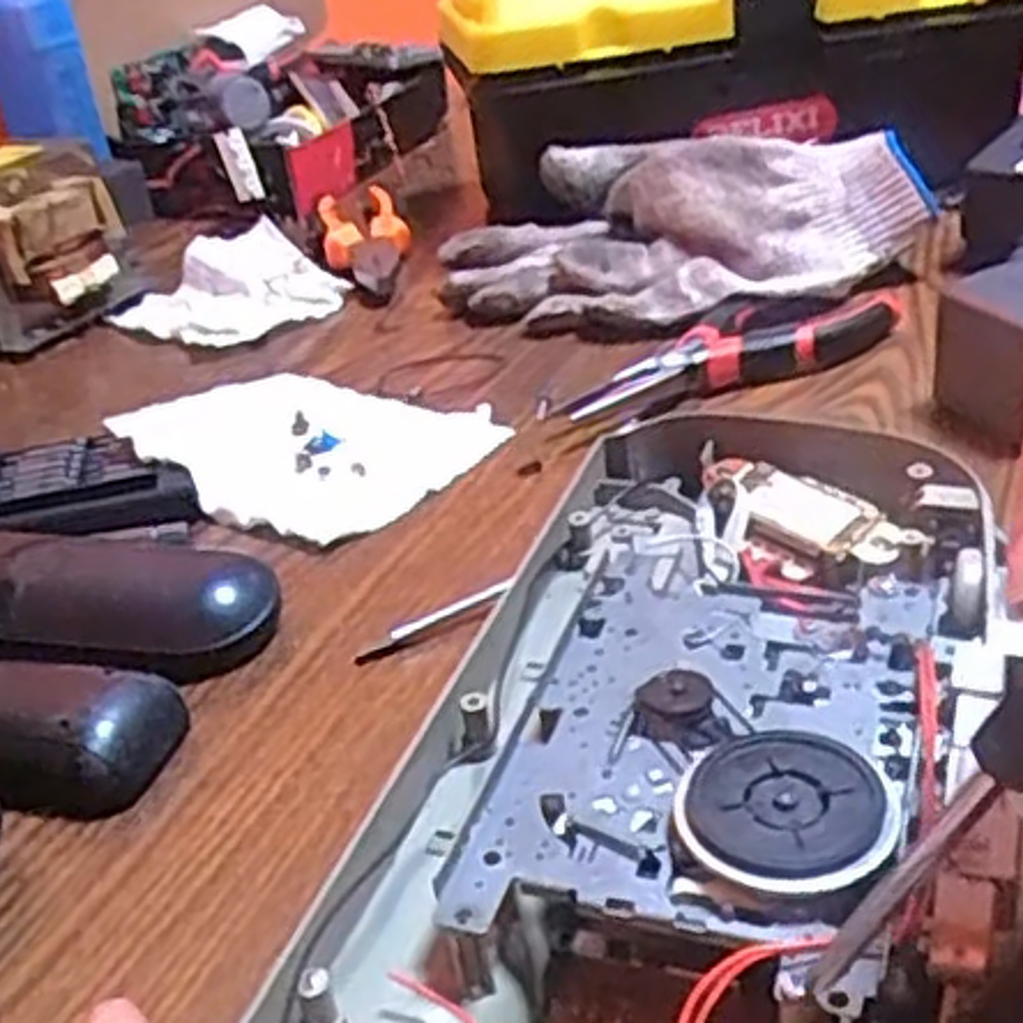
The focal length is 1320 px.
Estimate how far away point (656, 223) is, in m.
0.58
